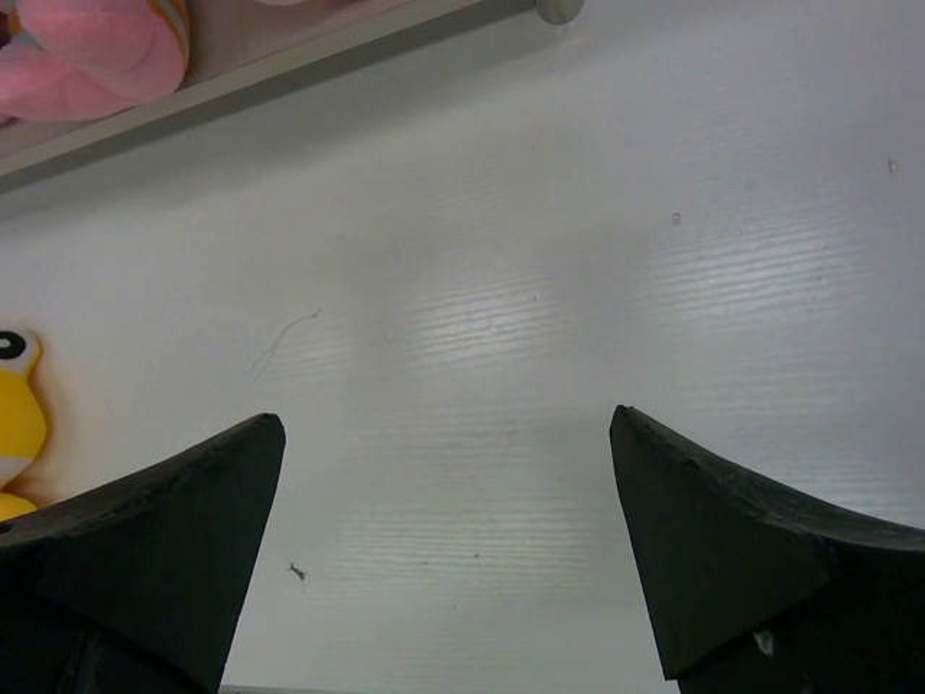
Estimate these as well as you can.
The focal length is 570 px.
[INFO] the pink toy at [87, 60] sideways distance from gripper (inches): left: 5.8
[INFO] lateral correction for the yellow table toy at [12, 420] (inches): left: 11.7
[INFO] the yellow table toy at [12, 420] depth along approach from the gripper tips (inches): 5.0
[INFO] remaining stroke from fingertips to the pink toy at [87, 60] (inches): 6.2
